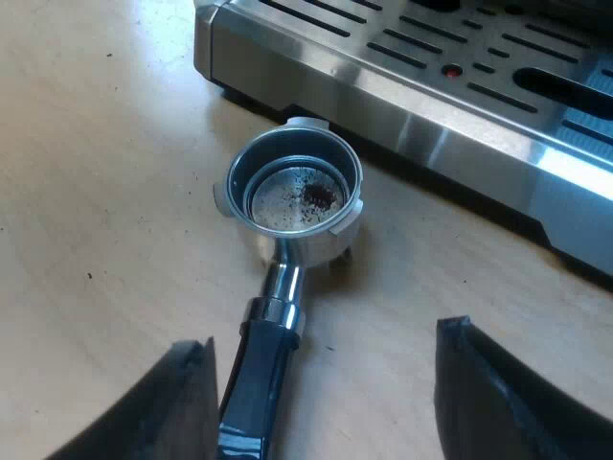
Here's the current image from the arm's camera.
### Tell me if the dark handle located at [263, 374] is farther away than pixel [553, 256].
no

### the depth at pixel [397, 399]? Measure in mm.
Pixel [397, 399] sits about 255 millimetres away.

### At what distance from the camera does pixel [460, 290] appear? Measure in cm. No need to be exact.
The depth is 29 centimetres.

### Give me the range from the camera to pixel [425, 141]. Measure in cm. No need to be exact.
I'd say 29 centimetres.

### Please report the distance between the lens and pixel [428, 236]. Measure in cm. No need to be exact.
Somewhere near 31 centimetres.

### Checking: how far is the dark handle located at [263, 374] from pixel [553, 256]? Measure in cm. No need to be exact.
Estimated: 16 centimetres.

